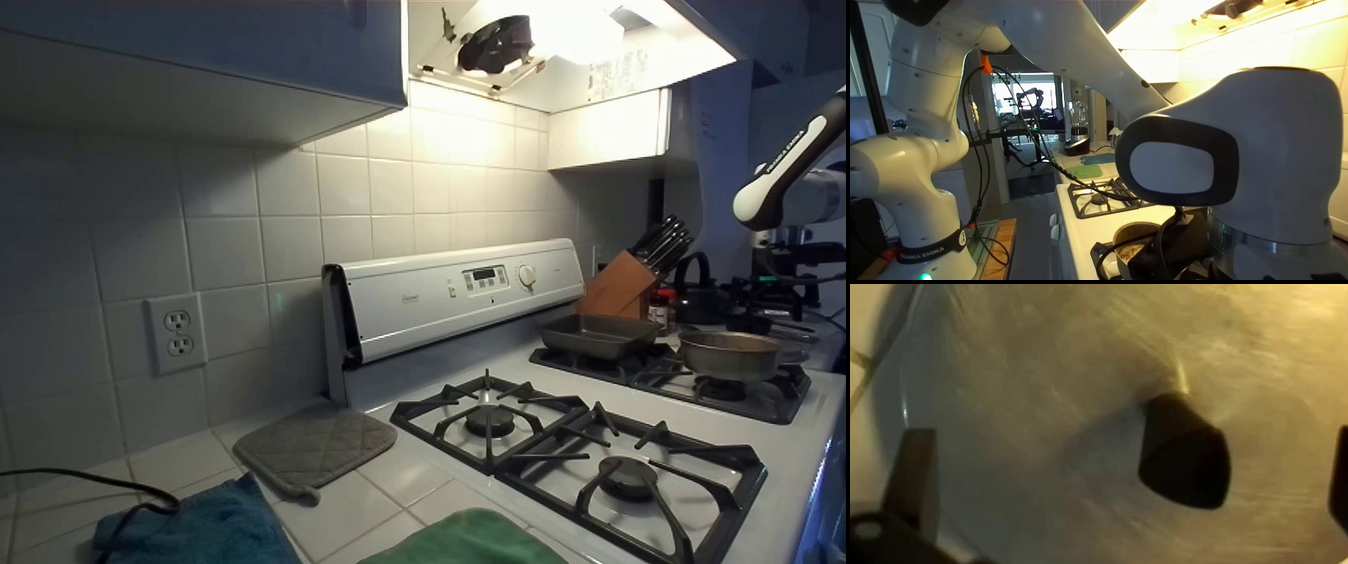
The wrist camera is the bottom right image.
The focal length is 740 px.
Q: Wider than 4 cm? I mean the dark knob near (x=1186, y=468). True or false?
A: false
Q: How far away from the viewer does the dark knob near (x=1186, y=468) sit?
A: approximately 17.4 cm
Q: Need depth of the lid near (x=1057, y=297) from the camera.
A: approximately 19.7 cm
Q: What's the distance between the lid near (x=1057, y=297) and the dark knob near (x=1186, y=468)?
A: approximately 5.6 cm
